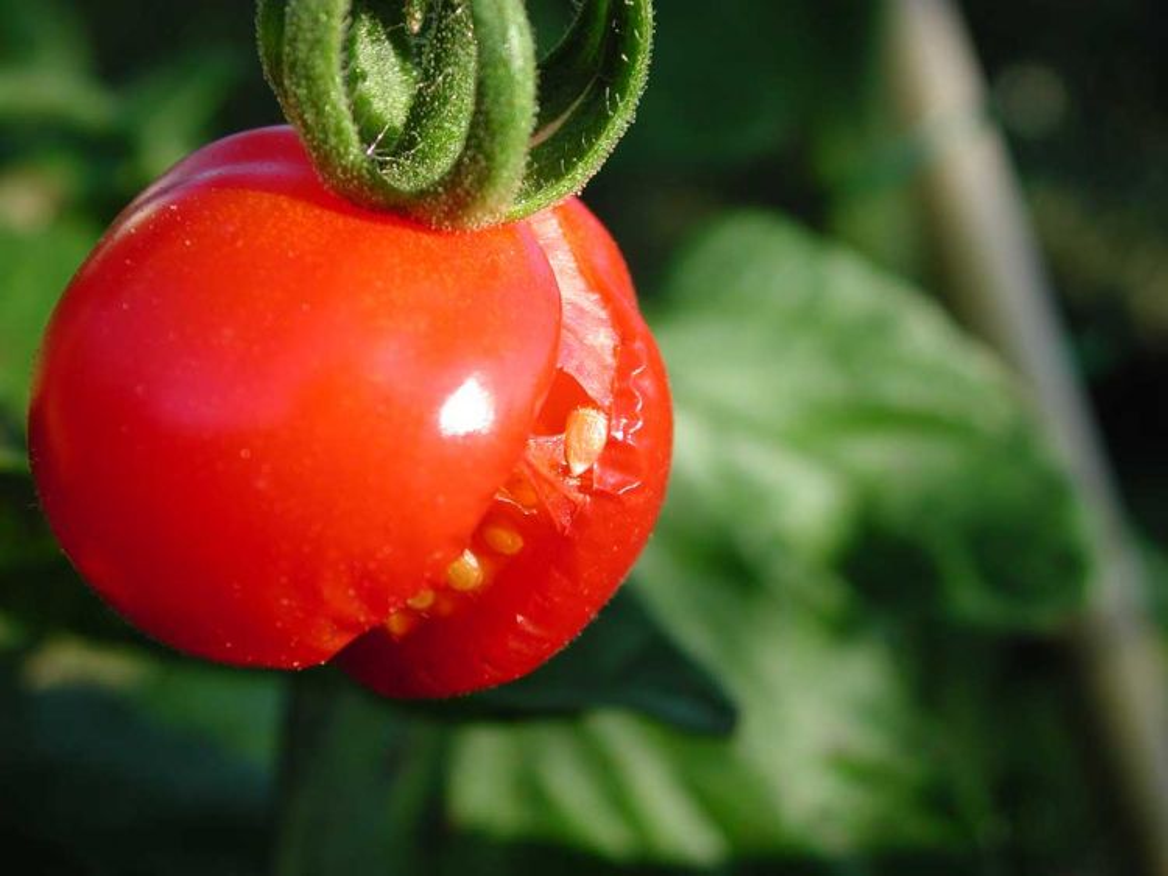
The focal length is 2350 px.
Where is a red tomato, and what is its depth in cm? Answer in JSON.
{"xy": [348, 427], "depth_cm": 10.6}
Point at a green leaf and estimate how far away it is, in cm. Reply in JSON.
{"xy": [805, 579], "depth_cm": 19.7}
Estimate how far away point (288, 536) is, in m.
0.11
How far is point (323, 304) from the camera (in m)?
0.11
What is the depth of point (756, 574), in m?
0.20
